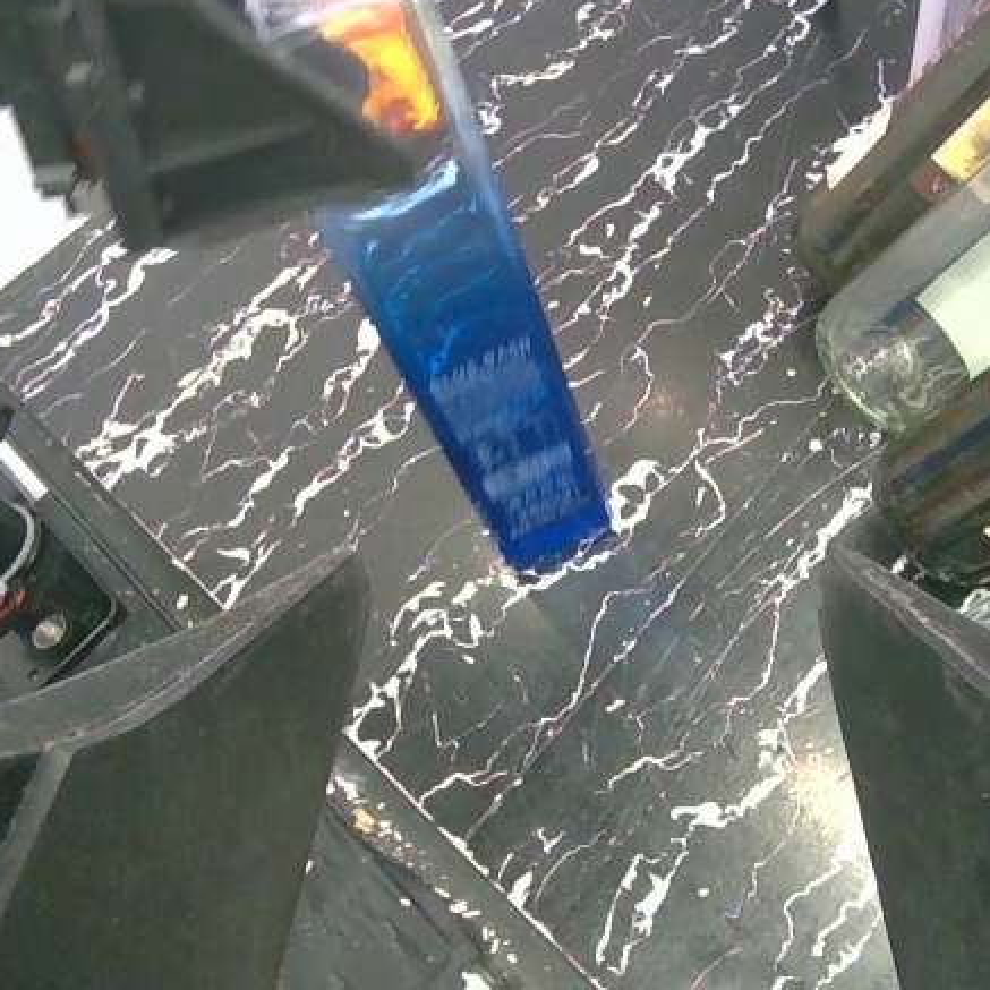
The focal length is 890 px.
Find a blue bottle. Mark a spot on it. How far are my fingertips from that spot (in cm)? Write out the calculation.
Where the fingertips would meet: pixel (590, 573), depth ≈ 14.9 cm
Blue bottle: pixel (433, 263), depth ≈ 30.2 cm
Ahead = object depth - fingertip depth = 30.2 - 14.9 = 15.3 cm
Right of the fingertips ≈ -5.5 cm
Down from the fingertips ≈ -8.5 cm
Total distance = √(ahead² + right² + down²) = √(15.3² + (-5.5)² + (-8.5)²) = 18.3 cm
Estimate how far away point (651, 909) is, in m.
0.357
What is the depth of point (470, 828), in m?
0.390
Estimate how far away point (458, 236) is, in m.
0.297
